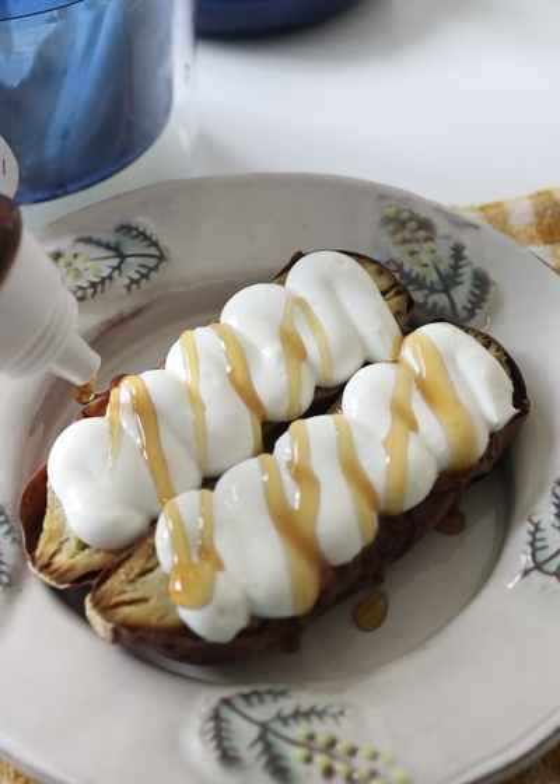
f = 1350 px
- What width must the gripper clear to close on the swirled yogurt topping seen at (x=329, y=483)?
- 4.0 centimetres
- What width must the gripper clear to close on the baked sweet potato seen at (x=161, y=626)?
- 6.2 centimetres
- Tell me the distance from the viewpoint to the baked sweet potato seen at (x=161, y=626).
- 37.1 centimetres
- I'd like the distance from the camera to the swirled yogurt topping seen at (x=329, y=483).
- 38.6 centimetres
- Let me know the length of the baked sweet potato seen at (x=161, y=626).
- 13.4 centimetres
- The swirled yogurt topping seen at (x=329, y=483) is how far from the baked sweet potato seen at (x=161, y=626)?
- 6.2 centimetres
